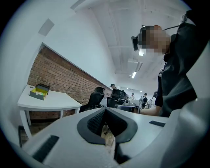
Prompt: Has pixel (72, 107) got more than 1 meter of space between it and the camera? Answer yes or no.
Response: no

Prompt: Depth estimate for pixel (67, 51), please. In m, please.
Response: Around 0.74 meters.

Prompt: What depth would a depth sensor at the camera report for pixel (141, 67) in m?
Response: The depth is 3.16 meters.

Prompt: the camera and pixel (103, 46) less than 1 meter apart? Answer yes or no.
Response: no

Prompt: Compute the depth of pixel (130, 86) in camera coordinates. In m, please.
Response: That's 4.40 meters.

